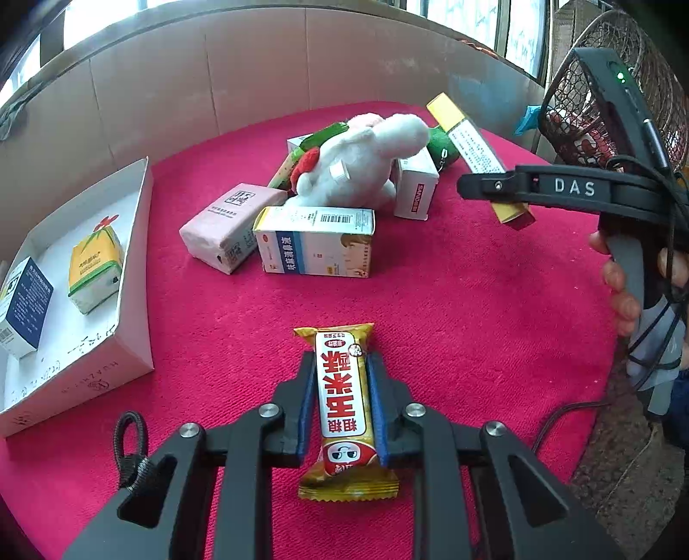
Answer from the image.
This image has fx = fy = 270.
the white plush toy at (358, 168) depth (from camera) (m)	0.146
camera range to the yellow snack bar at (342, 401) (m)	0.092
the white open tray at (134, 276) depth value (m)	0.135
camera depth of the pink pack at (228, 224) (m)	0.158
estimated depth of the small white box at (414, 185) (m)	0.180
true distance the white plush toy at (358, 168) to the small white box at (414, 185) (m)	0.056
far object point (176, 393) vs point (371, 406)	point (176, 393)
which nearer point (247, 274) vs point (183, 116)	point (247, 274)
